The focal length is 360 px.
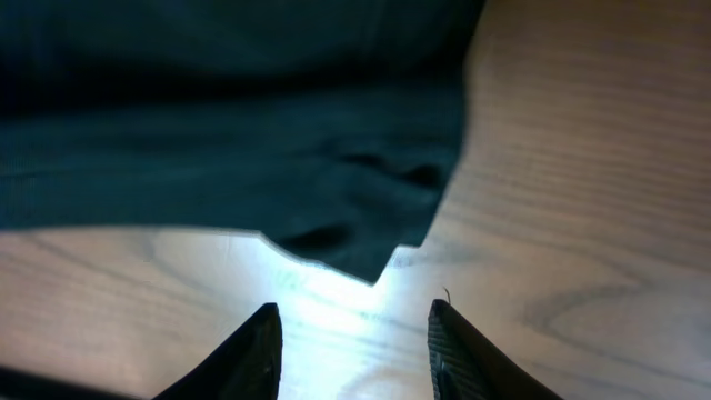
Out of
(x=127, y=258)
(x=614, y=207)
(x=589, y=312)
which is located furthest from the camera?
(x=127, y=258)

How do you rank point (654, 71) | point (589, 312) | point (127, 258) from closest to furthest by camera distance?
point (654, 71) < point (589, 312) < point (127, 258)

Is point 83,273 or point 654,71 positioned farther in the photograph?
point 83,273

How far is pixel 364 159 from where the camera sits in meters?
0.173

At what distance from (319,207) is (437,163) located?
63mm

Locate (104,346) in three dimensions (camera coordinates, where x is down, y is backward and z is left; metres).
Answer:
(0.109, -0.264, 0.183)

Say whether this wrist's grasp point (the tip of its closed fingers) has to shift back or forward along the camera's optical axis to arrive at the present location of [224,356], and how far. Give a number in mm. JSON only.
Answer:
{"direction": "back", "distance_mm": 29}

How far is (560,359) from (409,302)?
0.098 meters

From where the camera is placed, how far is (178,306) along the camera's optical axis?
0.772ft

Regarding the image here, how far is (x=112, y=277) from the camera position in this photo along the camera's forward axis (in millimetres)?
232

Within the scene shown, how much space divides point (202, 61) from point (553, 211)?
18.0cm

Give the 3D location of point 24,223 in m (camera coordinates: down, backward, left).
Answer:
(0.016, -0.218, 0.200)

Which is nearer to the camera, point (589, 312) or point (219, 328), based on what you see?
point (589, 312)

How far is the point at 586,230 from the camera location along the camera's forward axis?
175 mm

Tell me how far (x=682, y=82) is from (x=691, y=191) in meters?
0.051

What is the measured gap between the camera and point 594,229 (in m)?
0.175

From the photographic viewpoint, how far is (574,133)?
0.513 ft

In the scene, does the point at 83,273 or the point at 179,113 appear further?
the point at 83,273

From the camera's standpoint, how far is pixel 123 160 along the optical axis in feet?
0.603

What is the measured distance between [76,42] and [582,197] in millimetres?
248

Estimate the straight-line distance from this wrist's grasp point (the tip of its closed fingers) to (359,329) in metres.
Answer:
0.136

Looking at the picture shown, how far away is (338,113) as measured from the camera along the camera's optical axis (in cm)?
16.2

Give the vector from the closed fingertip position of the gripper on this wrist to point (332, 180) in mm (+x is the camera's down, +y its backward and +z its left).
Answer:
(-44, -85, 9)

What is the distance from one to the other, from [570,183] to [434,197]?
6.2cm

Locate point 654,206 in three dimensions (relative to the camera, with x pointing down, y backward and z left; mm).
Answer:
(4, -166, -141)

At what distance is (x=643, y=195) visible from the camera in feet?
0.538

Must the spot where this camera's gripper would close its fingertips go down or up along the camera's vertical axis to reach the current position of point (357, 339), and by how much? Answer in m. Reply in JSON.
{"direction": "down", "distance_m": 0.054}
